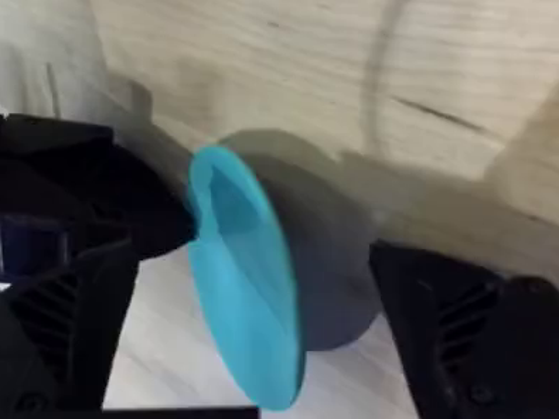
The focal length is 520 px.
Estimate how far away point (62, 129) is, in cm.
26.0
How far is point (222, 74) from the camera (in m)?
0.220
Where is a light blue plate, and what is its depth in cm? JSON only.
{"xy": [237, 249], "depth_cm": 24.0}
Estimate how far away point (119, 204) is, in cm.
23.6
